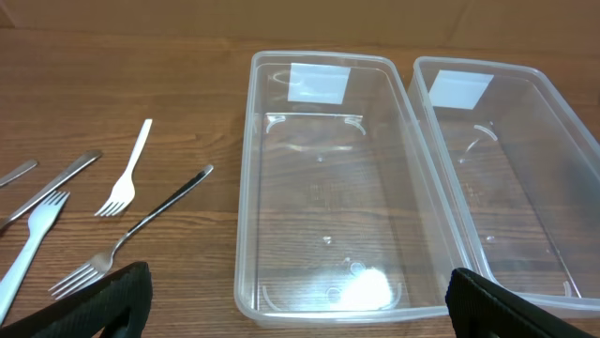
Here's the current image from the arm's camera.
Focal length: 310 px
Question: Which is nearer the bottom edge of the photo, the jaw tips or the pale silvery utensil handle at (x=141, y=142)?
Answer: the jaw tips

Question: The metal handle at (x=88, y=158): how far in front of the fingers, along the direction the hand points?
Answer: 27.6 centimetres

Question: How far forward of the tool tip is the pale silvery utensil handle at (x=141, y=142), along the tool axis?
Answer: 30.9 centimetres

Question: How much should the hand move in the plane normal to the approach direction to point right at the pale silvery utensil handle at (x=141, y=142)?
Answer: 21.4 centimetres to the left, 7.3 centimetres down

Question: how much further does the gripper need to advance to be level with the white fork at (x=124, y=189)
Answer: 24.2 centimetres

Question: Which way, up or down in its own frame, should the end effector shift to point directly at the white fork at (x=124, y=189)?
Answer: down

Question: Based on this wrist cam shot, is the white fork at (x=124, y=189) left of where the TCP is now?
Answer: yes

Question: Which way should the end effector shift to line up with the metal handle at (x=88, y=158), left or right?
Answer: left

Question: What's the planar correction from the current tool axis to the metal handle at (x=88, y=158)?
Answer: 26.7 centimetres to the left, 8.2 centimetres down

